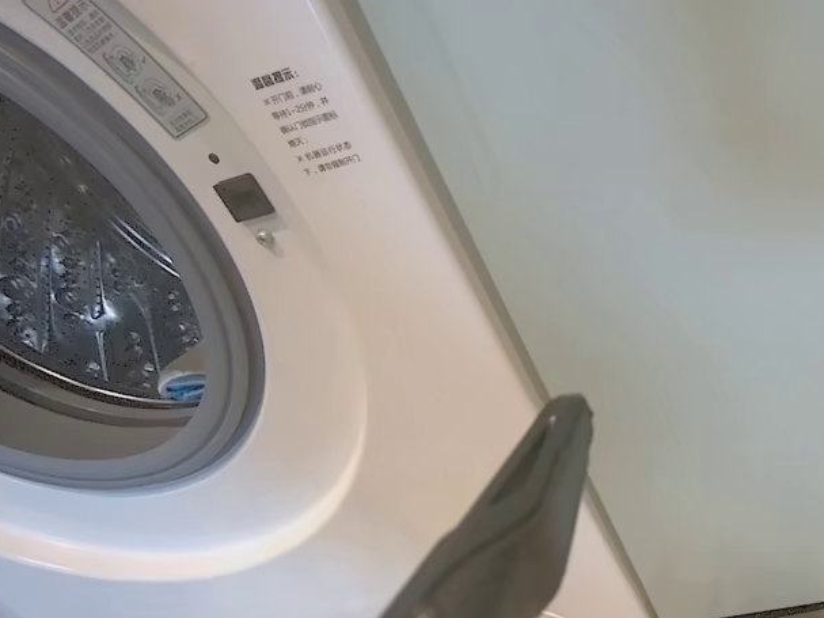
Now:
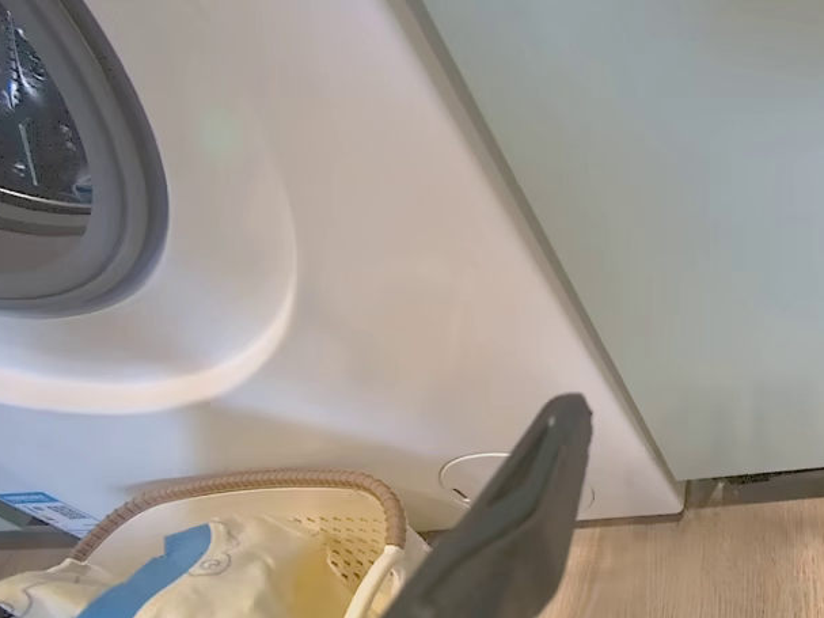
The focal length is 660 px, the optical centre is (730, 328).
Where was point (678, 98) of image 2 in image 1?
[658, 322]
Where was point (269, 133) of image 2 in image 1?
[364, 352]
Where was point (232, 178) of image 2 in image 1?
[322, 382]
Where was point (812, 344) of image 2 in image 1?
[769, 495]
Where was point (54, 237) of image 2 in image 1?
[154, 428]
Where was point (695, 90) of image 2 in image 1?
[670, 316]
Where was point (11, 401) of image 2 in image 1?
[76, 571]
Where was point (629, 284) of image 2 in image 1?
[623, 453]
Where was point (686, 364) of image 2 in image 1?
[668, 517]
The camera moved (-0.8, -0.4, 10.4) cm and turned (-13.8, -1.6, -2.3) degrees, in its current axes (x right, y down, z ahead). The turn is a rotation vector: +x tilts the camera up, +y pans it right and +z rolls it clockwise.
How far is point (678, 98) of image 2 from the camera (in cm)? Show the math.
In image 1: (658, 322)
Lens distortion: small
With the camera's turn undone = (658, 322) rotated by (13.8, 1.6, 2.3) degrees = (678, 157)
Shift in y = 157 - 98 = 59 px
Pixels from centre = 157 - 328 = -171 px
Depth = (focal length · move down - pixels from centre · move ahead) / shift = (660 · (-0.4) - (-171) · 10.4) / 59 = (-264 - (-1778.4)) / 59 = 1514.4 / 59 = 25.7 cm
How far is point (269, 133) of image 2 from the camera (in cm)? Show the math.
In image 1: (364, 352)
Lens distortion: too large to triangulate
Estimated depth ≈ 26.0 cm
